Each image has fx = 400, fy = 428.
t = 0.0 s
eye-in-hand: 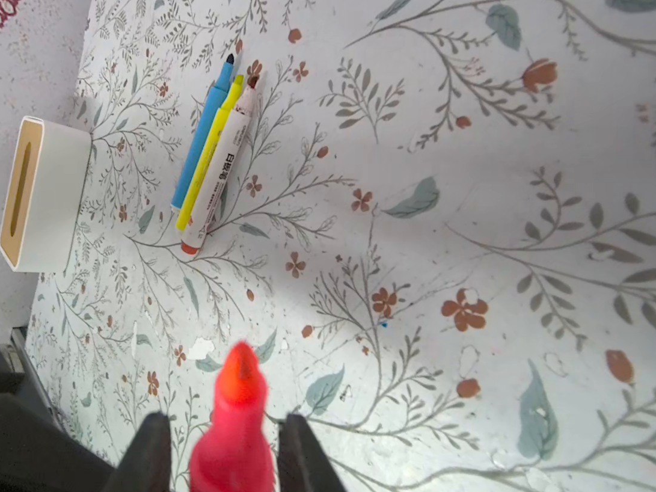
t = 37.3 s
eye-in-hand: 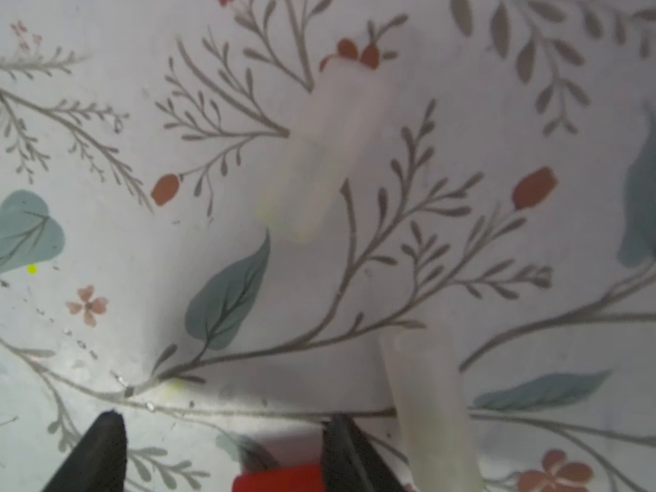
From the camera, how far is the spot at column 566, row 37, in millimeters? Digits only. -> 97
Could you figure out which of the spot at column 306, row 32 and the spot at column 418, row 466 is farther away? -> spot at column 418, row 466
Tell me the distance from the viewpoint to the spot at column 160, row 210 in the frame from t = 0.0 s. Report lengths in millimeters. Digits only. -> 340
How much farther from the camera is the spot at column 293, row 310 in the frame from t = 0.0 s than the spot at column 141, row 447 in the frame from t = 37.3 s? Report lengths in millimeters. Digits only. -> 135
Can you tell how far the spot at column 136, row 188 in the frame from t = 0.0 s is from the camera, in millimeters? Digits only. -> 369
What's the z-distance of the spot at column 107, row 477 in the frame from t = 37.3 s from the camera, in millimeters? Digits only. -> 78
